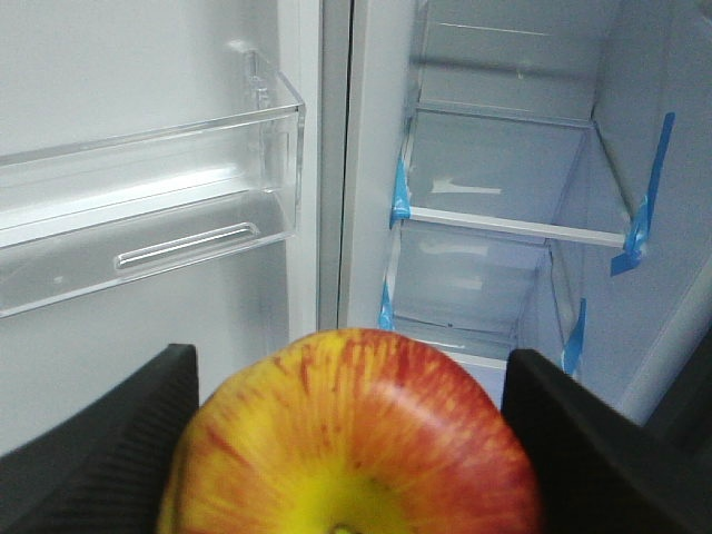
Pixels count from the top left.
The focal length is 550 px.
How far does the camera sit from the apple at (356, 446)?
9.0cm, roughly.

From the camera, how far is the point at (148, 47)?
Estimated at 29.8cm.

Looking at this photo, what's the depth of the point at (89, 226)?
30.7cm or so.

Measure how far the point at (102, 391) and the apple at (356, 446) are from each other.
approx 39.2cm

Check: the point at (120, 334) nearer than 30cm to camera? (Y/N)
N

Distance of the open fridge at (501, 223) from the lens?
The camera is 64.3cm from the open fridge at (501, 223).

